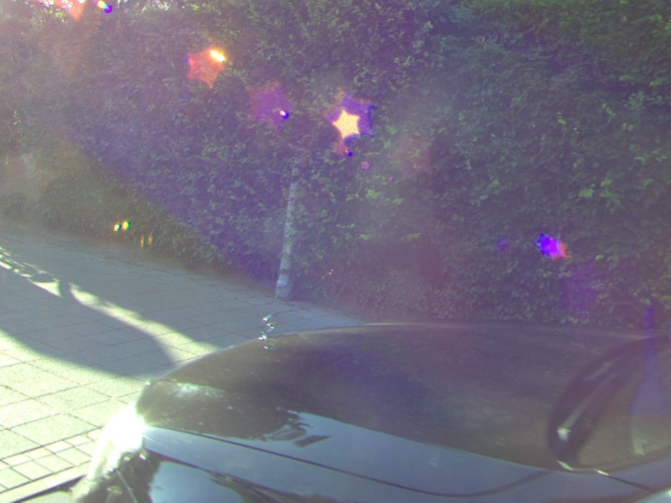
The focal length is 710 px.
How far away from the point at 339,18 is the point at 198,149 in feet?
7.47

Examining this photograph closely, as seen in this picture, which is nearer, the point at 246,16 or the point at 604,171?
the point at 604,171

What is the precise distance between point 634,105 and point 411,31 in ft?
7.67

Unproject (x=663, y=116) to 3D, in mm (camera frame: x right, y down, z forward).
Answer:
(2383, -935, 4856)

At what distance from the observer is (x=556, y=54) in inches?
215

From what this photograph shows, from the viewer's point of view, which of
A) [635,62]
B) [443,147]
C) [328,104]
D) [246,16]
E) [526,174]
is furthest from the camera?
[246,16]

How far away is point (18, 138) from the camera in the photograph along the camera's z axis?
33.2ft

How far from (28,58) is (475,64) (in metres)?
6.48

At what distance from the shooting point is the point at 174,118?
8.07m

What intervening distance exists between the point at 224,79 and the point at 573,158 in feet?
12.1

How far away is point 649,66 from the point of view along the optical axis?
16.1ft

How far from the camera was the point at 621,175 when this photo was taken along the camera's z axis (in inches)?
198

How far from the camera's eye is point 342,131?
662 centimetres

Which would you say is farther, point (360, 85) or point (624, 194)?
point (360, 85)

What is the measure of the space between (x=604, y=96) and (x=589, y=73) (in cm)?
22

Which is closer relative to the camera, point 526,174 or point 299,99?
point 526,174

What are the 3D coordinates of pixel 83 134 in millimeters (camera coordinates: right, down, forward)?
(-3074, -1404, 9048)

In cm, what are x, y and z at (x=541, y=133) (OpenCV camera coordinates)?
(172, -94, 567)

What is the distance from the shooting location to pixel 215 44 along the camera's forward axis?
24.4 feet

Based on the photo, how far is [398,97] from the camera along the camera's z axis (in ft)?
21.1

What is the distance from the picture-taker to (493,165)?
5928mm

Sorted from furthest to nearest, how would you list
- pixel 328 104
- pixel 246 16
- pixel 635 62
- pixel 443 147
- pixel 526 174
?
pixel 246 16, pixel 328 104, pixel 443 147, pixel 526 174, pixel 635 62

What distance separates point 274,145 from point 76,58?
3491 mm
